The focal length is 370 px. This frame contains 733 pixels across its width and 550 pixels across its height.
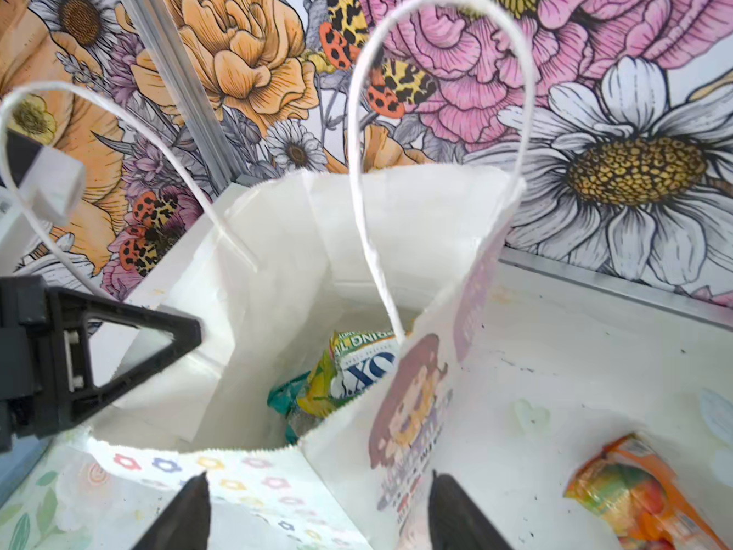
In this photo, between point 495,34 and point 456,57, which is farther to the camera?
point 456,57

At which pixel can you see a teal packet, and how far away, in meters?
(287, 393), 0.346 meters

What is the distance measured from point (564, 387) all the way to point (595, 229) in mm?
178

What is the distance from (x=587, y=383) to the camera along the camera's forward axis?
0.41m

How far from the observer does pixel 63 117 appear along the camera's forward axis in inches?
18.35

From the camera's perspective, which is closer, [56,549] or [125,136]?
[56,549]

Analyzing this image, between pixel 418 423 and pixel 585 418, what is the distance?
0.810 feet

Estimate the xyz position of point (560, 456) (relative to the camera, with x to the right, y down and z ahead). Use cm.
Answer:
(18.2, 16.4, 37.6)

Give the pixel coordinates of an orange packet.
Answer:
(629, 493)

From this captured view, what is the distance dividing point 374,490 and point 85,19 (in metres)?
0.64

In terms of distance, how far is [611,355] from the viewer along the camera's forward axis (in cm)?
42.9

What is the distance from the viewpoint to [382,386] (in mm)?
165

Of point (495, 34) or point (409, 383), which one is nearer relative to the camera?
point (409, 383)

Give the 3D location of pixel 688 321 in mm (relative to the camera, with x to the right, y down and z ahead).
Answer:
(339, 47, 442)

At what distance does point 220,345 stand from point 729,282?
0.52 meters

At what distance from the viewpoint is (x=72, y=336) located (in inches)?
6.44

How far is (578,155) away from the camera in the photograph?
41.5 cm

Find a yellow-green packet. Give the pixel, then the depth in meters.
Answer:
(352, 372), 0.287 meters

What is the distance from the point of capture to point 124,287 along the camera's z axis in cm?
61.8

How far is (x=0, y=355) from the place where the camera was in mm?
126
